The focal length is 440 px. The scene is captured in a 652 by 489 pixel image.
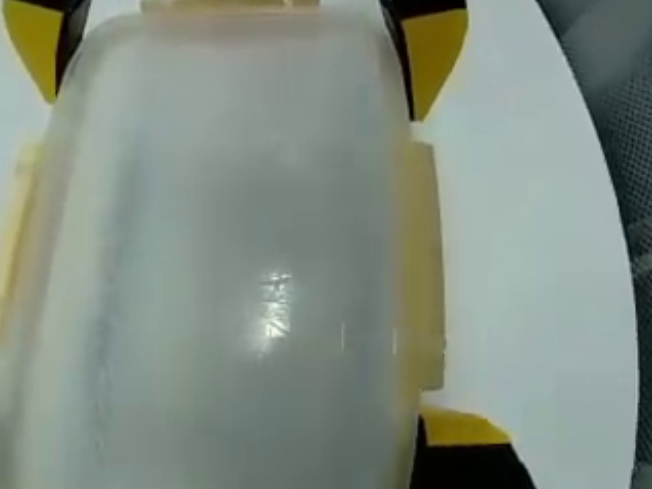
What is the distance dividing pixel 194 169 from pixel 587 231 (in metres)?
0.188

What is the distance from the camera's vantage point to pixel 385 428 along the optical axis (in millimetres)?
116

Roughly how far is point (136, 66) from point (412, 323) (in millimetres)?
134

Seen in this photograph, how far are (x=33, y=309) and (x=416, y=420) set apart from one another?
121mm

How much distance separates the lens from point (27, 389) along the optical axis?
0.358 ft

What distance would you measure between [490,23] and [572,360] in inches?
7.49

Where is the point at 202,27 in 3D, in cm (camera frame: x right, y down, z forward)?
(-4.5, -8.5, 15.1)

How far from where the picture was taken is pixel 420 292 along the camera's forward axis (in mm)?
131

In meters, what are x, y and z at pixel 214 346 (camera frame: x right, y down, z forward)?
(-0.032, 0.030, 0.123)

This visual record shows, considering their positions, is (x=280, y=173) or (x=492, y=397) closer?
(x=280, y=173)

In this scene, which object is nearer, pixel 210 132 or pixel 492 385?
pixel 210 132

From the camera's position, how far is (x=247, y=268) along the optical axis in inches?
5.19

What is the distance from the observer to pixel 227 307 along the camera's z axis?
12.7 cm

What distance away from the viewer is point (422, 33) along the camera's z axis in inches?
4.47

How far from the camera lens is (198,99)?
14.6 centimetres

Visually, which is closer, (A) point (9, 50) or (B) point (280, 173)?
(B) point (280, 173)

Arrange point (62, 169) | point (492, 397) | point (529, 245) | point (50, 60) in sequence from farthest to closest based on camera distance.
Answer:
point (529, 245)
point (492, 397)
point (62, 169)
point (50, 60)

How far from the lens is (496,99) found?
21.1cm

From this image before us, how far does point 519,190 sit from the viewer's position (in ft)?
0.644

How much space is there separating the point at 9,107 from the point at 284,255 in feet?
0.623

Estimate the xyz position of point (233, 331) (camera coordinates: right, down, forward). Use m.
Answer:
(-0.027, 0.026, 0.125)

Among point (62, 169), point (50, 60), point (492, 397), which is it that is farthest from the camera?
point (492, 397)

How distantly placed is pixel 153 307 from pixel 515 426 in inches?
6.07
